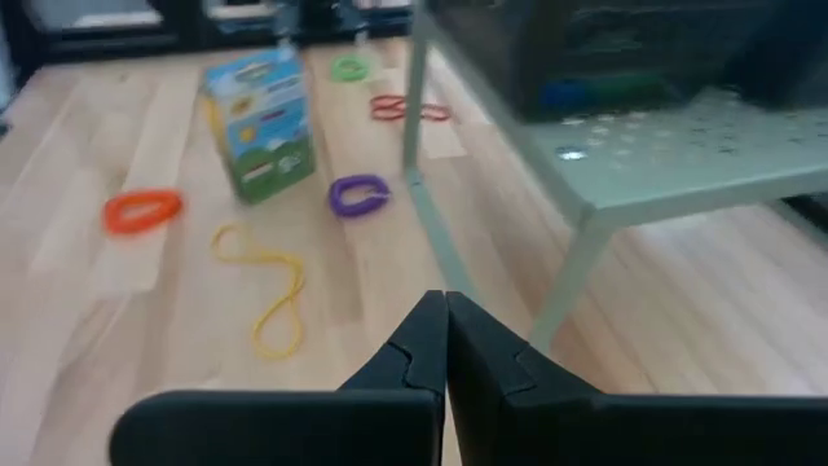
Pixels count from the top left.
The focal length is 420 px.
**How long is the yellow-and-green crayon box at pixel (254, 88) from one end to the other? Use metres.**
0.110 metres.

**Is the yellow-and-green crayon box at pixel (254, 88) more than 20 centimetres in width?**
No.

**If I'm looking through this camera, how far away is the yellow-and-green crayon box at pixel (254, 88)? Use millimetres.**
309 millimetres.

